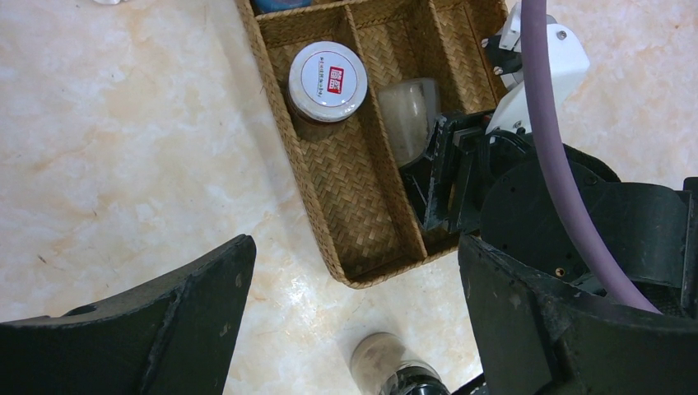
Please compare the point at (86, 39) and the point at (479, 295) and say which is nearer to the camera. The point at (479, 295)
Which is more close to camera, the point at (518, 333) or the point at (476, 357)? The point at (518, 333)
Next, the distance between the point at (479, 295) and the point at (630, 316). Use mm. 58 mm
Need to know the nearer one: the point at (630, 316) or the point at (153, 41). The point at (630, 316)
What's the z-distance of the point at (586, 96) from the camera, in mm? 459 mm
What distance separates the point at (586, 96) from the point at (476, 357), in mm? 359 mm
